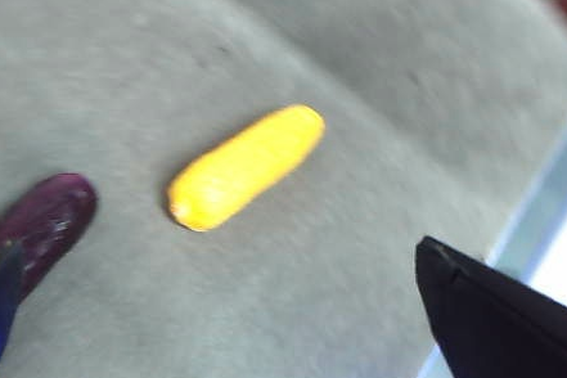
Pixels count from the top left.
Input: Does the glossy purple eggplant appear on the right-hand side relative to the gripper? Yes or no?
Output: No
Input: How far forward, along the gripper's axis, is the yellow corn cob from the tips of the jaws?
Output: 8.3 inches
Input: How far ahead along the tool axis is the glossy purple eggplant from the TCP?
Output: 7.1 inches
